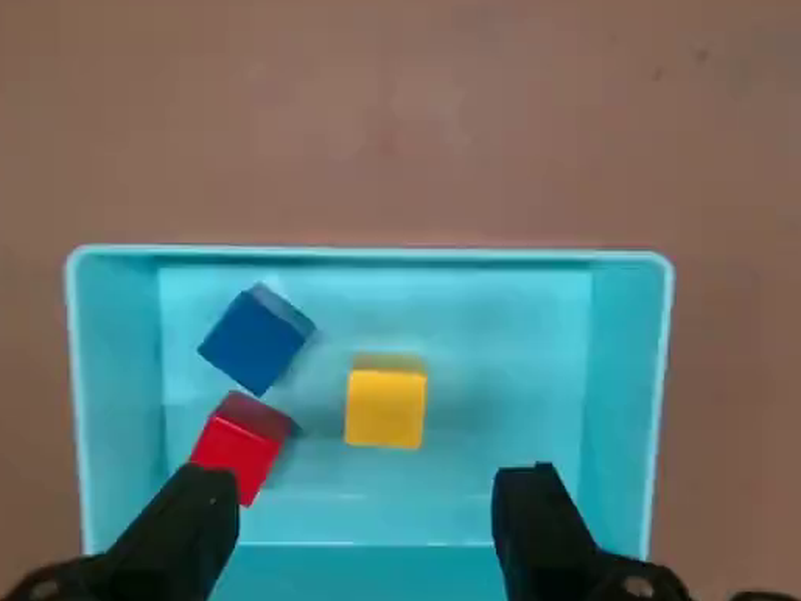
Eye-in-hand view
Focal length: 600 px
Query: Looking at the picture, what's the actual width of the blue block at pixel x=263, y=330?
Result: 0.049 meters
Query: In this image, is the yellow block at pixel x=388, y=385 narrower than 0.064 meters?
Result: Yes
Query: Checking: how far is the red block at pixel x=244, y=432 from my camera right now?
Result: 0.375 meters
Query: Camera distance of the blue block at pixel x=263, y=330?
Result: 0.366 meters
